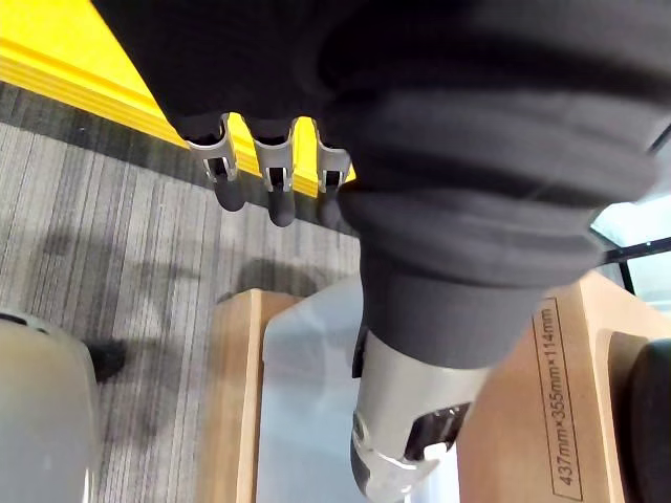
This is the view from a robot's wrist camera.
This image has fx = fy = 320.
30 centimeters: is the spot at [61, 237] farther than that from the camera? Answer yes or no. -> yes
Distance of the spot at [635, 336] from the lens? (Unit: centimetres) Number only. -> 23.4
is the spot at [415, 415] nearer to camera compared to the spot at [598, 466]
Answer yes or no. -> yes
